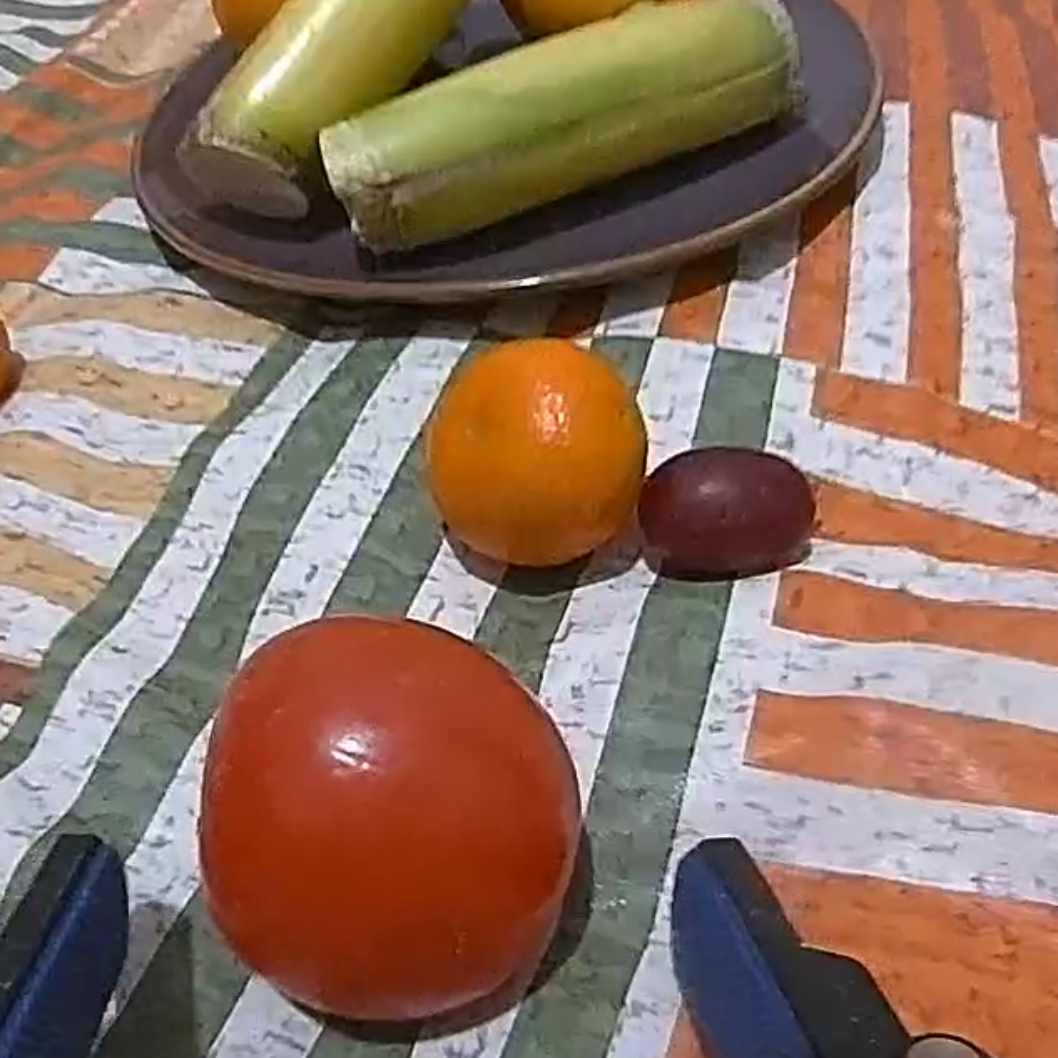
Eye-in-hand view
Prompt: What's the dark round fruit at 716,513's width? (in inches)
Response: 0.8 in.

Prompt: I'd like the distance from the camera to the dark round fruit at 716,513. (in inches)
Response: 5.9 in.

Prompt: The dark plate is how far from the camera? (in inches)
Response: 7.9 in.

